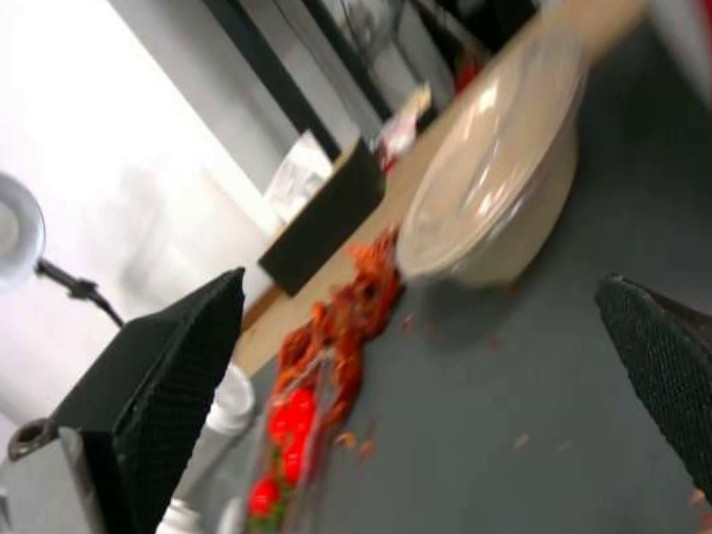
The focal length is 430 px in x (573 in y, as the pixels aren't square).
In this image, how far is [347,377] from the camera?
1.344 ft

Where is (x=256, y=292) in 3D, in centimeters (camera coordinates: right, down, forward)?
(-19.8, 3.9, 87.2)

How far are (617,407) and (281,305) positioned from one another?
0.610 m

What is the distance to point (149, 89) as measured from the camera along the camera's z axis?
79.4cm

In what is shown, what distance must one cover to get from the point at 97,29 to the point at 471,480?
2.788 ft

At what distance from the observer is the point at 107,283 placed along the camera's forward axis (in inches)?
38.40

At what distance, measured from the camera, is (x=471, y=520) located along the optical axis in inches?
9.12

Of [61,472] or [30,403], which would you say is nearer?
[61,472]

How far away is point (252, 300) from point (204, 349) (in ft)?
2.610

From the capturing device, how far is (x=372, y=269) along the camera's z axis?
51.1 centimetres

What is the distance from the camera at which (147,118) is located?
2.677 feet

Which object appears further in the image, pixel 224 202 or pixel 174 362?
pixel 224 202

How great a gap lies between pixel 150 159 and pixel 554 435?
0.827m

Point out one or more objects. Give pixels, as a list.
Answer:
- beige paper bowl [497, 184]

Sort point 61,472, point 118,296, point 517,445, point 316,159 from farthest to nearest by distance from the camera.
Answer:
point 118,296 → point 316,159 → point 517,445 → point 61,472

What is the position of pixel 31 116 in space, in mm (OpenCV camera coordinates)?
(-632, -221, 865)

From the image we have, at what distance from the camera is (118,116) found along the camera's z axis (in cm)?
82.8

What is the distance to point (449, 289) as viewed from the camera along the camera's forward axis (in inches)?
16.41
